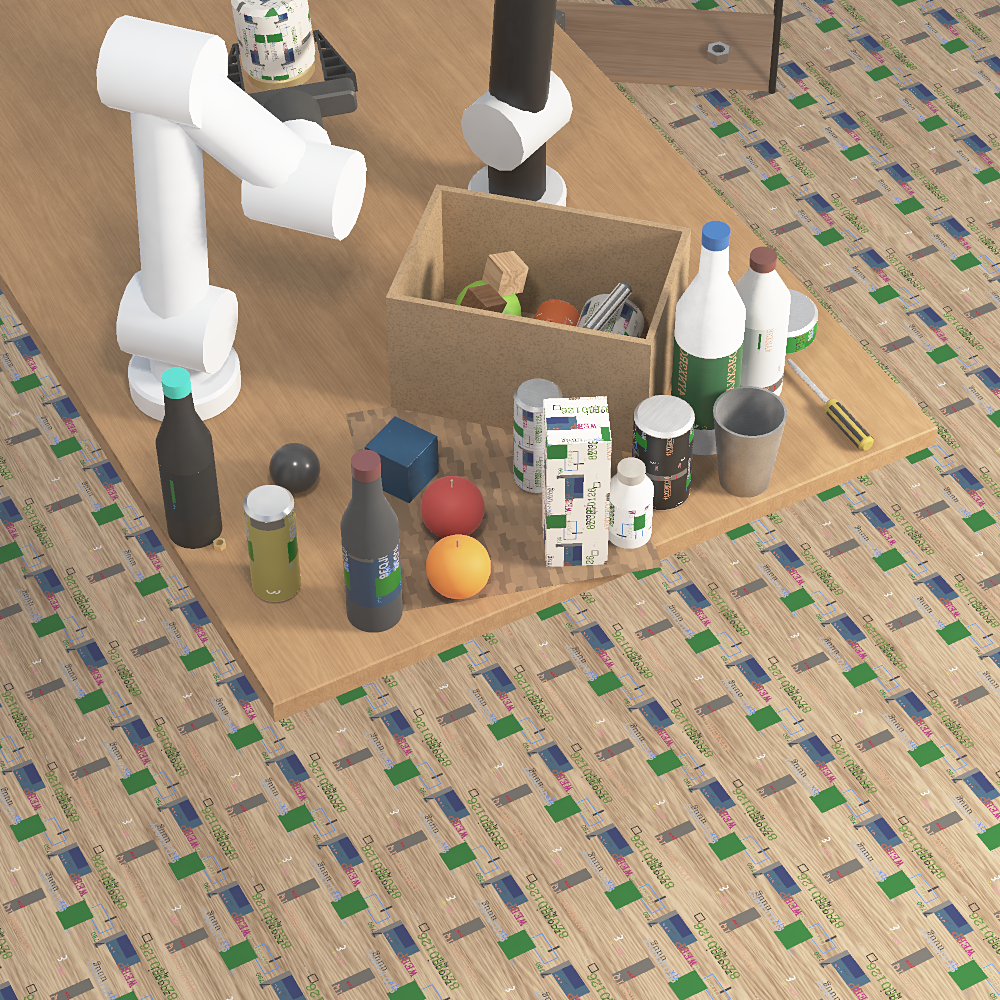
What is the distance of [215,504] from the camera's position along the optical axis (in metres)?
2.922

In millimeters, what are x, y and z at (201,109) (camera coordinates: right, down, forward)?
(-312, -408, 2820)

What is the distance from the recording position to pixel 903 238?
15.443ft

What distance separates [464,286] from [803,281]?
5.069ft

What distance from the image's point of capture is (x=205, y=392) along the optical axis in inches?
120.69

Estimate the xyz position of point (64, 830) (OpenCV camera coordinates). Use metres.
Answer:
(-0.620, 0.470, 3.838)

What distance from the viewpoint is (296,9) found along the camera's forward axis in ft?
10.090

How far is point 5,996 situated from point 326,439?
1055 mm

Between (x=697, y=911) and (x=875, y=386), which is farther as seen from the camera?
(x=697, y=911)

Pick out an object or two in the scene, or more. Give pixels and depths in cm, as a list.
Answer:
- bottle (187,467): 285.5 cm
- cube (505,273): 304.2 cm

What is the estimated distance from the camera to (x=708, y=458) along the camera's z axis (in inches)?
119.59

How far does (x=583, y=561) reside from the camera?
2.921 m

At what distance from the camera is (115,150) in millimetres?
3420

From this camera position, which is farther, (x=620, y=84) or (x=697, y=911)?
(x=620, y=84)

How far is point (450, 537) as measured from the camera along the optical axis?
2.875m

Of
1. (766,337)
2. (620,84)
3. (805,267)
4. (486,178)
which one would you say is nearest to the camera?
(766,337)

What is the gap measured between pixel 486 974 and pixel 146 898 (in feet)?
1.610

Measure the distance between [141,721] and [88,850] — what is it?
23.9 cm
